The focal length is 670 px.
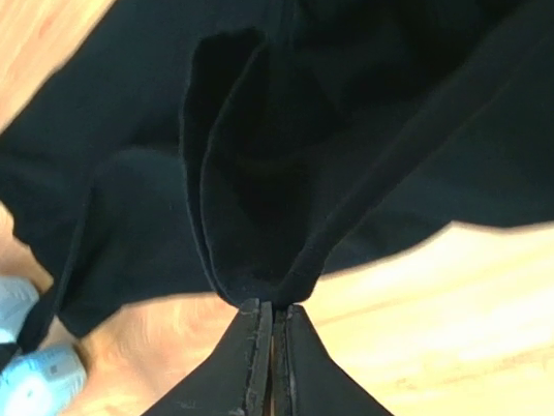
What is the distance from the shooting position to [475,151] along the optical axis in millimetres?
341

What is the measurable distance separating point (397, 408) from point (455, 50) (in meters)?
0.277

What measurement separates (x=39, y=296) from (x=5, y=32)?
0.938ft

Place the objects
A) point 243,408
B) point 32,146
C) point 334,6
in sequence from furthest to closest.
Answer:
1. point 32,146
2. point 334,6
3. point 243,408

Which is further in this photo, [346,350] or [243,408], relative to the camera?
[346,350]

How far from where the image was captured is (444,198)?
36.8 centimetres

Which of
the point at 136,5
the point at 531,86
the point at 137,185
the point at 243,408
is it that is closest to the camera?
the point at 243,408

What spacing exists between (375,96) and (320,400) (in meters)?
0.293

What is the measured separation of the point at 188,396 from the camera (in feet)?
0.295

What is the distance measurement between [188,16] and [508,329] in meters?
0.286

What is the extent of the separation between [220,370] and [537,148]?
0.272 m

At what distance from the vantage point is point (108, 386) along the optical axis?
0.764 meters

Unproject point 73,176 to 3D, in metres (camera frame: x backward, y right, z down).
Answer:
(-0.597, -0.181, -0.028)

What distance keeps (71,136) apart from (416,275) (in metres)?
0.322

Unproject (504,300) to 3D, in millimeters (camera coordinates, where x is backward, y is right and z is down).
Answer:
(-400, 138, 56)

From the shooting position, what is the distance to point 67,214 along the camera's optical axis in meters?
0.634

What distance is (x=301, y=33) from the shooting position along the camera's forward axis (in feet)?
1.226

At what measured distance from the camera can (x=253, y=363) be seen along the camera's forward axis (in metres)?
0.103

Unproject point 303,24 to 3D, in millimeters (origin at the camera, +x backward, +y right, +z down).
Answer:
(-368, 15, -100)

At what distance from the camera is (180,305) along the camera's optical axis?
605 mm

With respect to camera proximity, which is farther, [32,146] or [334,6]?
[32,146]

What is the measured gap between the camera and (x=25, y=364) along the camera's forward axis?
2.282 feet

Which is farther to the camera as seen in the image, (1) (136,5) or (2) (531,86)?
(1) (136,5)
